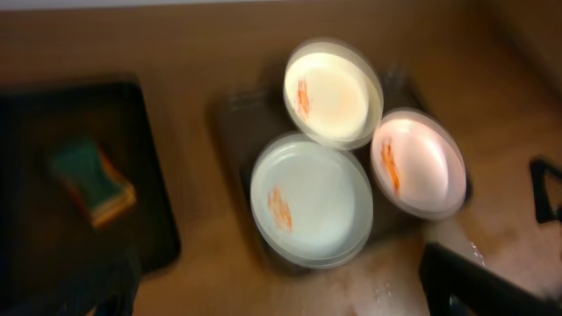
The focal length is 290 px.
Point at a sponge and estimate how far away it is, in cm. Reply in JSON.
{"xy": [100, 190], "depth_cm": 34.8}
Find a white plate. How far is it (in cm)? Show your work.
Location: (307, 176)
Edges: (252, 179), (370, 227)
Span in the image = √((370 − 252)² + (227 − 179)²) = 127 px
Real span ≈ 18.7 cm
Distance = focal length × real span / span in the image = 290 × 18.7 / 127 = 42.7 cm
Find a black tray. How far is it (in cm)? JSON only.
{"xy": [51, 242], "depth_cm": 32.5}
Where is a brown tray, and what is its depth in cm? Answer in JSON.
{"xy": [252, 118], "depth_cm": 47.0}
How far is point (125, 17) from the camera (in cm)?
49.3
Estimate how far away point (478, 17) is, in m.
0.809
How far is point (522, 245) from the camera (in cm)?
50.3
